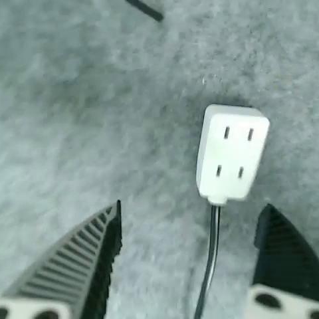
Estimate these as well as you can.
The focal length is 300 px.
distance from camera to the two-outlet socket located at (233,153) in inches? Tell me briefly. Roughly 6.0 in from the viewpoint.
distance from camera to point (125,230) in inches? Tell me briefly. Roughly 8.0 in from the viewpoint.
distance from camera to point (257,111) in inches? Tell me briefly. Roughly 6.1 in from the viewpoint.
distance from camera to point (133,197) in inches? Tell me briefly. Roughly 7.6 in from the viewpoint.
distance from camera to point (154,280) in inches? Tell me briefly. Roughly 8.7 in from the viewpoint.
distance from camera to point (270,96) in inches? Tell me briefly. Roughly 6.4 in from the viewpoint.
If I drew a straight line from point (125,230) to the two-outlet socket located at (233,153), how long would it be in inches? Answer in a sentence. It comes to 3.8 in.
